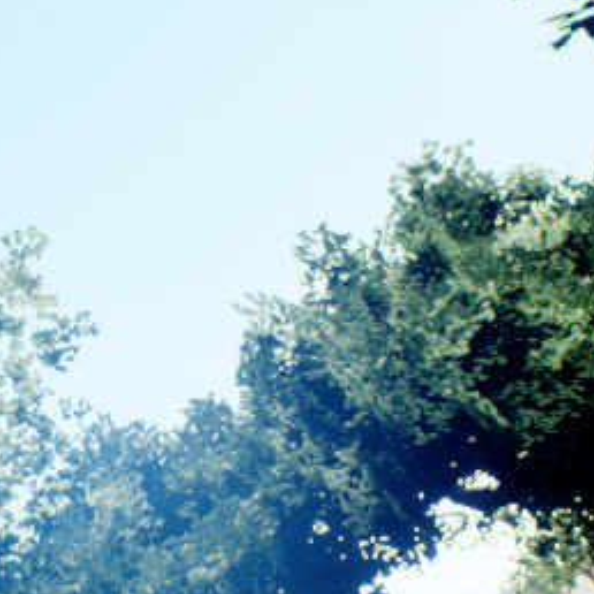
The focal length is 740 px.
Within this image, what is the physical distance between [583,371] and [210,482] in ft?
92.3

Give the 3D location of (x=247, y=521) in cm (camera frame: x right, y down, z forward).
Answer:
(-302, 1347, 4266)

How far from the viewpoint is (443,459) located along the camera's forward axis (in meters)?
35.9

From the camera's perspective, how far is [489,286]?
1138 inches

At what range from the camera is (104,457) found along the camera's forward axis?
53.9 m

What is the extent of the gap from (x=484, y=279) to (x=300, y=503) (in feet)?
41.5

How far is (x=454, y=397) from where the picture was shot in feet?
86.1

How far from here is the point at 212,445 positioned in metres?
56.5

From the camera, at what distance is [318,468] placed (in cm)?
3507

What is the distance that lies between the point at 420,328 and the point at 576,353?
539 centimetres

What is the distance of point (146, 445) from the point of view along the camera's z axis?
51.1 meters

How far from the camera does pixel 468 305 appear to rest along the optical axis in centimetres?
2882

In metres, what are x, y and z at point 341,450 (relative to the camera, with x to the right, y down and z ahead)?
(1.77, 7.03, 33.40)

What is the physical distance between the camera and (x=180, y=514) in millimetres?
53247

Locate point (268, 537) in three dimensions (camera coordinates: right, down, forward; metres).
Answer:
(-1.85, 14.75, 43.76)

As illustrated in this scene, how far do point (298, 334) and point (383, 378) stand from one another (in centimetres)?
1142
